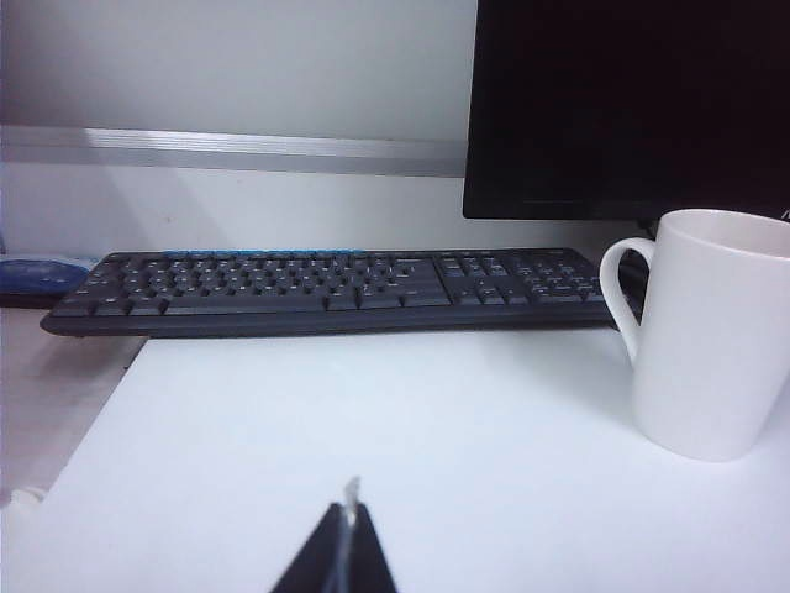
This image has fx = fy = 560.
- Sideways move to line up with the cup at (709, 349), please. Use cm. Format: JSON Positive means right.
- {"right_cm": 16.1}
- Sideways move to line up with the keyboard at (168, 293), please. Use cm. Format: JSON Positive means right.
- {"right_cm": -16.8}
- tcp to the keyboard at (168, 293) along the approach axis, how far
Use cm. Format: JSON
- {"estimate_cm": 29.7}
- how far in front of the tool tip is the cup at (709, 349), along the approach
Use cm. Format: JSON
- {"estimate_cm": 17.4}
